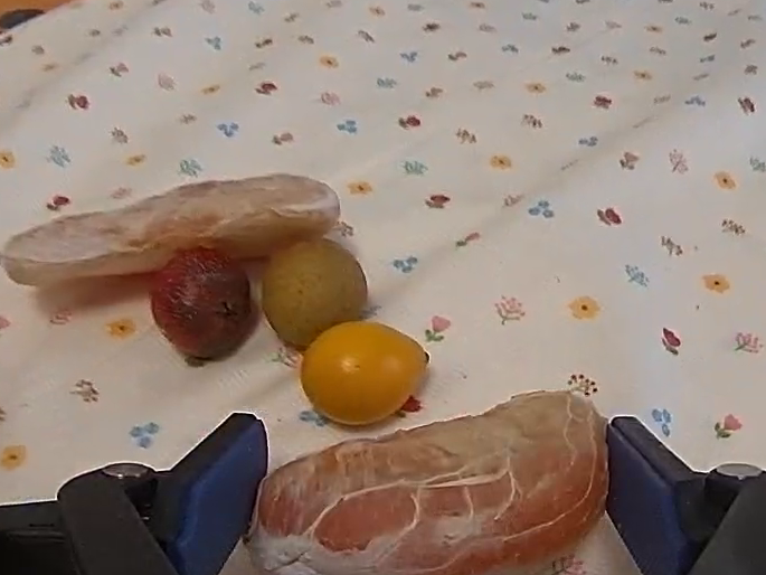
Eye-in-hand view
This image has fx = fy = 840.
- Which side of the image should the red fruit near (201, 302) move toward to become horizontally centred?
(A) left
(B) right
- B
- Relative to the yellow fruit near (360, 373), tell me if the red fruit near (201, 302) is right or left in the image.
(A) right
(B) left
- B
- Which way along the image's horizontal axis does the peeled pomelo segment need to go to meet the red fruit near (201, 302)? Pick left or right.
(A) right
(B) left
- B
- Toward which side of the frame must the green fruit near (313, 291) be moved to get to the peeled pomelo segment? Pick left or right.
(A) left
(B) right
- B
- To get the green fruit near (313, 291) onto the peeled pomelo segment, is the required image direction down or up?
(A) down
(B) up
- A
